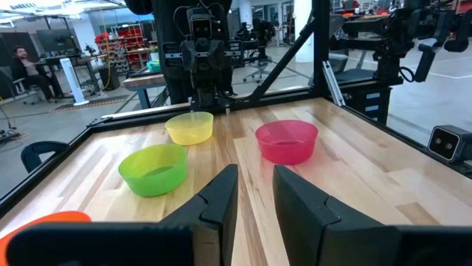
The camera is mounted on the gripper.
Q1. vertical offset, wrist-cam image, gripper line to the green bowl at 156,177
[A] up by 14 centimeters
[B] down by 14 centimeters
A1. [B] down by 14 centimeters

Q2. Say how far the tool tip is from the red bowl at 285,137.
[A] 42 centimeters
[B] 26 centimeters
[C] 10 centimeters
[D] 16 centimeters
A2. [A] 42 centimeters

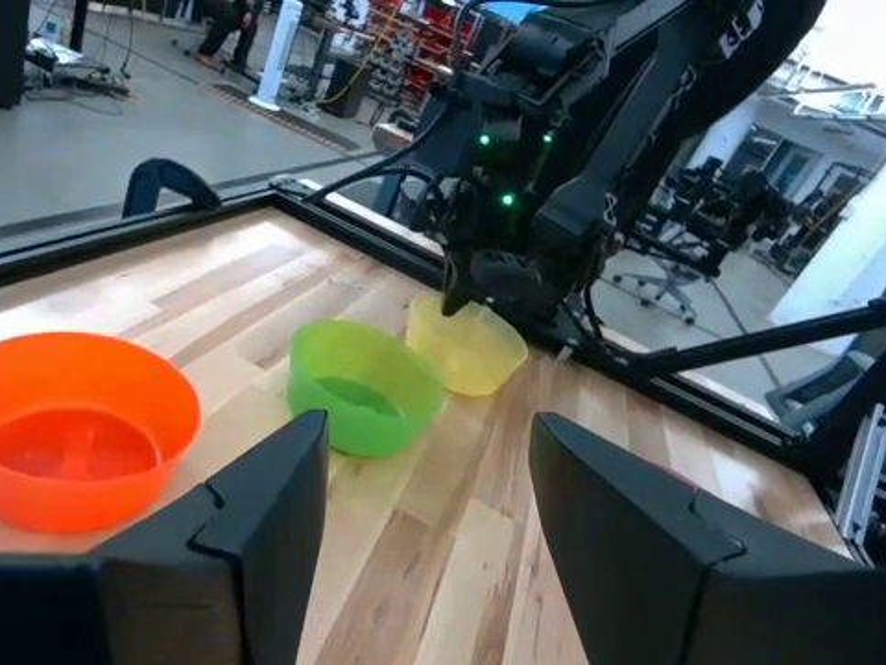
Q3. Say how far the tool tip is from the green bowl at 359,377.
[A] 38 centimeters
[B] 16 centimeters
[C] 10 centimeters
[D] 25 centimeters
A3. [A] 38 centimeters

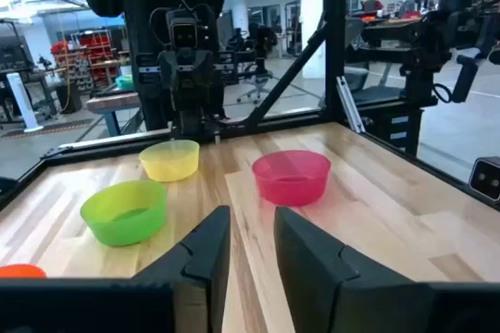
Q4. Say how far the tool tip is from the green bowl at 131,222.
[A] 45 centimeters
[B] 31 centimeters
A4. [B] 31 centimeters

